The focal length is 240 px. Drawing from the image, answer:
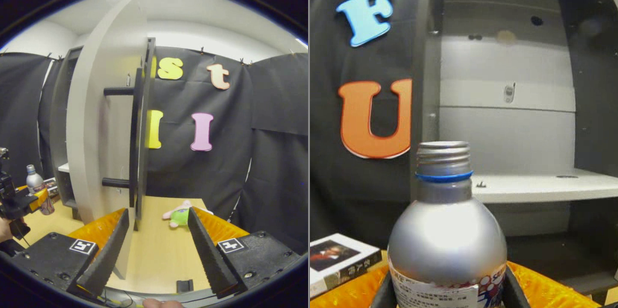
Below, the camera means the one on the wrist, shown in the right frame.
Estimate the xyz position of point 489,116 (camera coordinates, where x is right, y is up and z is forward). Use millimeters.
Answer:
(61, 98, 541)

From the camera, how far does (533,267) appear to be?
1.276 ft

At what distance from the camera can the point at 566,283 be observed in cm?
32.4

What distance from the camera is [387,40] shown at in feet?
2.398

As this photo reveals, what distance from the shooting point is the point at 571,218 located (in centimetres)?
53.9

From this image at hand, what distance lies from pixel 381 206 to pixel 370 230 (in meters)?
0.105

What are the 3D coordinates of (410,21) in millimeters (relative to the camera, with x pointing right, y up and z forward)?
(-191, 556, 735)

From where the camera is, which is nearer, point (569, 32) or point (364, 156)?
point (569, 32)

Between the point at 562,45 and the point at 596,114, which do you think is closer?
the point at 596,114

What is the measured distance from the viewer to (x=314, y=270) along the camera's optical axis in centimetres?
34.1

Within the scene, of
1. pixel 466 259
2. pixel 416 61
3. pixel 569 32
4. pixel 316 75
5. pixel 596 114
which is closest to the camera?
pixel 466 259

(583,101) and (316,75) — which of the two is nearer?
(583,101)

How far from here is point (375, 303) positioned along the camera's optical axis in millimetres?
88

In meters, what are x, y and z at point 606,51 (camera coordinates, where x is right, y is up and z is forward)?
(0.294, 0.241, 0.384)

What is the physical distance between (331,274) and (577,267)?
46.8 cm

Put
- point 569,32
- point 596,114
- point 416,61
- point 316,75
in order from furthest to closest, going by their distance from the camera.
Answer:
1. point 316,75
2. point 569,32
3. point 596,114
4. point 416,61

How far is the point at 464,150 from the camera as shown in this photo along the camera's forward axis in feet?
0.355

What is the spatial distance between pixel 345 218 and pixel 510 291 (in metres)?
0.744

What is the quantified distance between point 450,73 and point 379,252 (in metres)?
0.504

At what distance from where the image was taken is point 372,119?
28.09 inches

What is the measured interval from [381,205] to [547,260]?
1.709 ft

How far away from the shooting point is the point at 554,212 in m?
0.546

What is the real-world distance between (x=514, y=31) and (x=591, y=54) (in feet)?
0.704
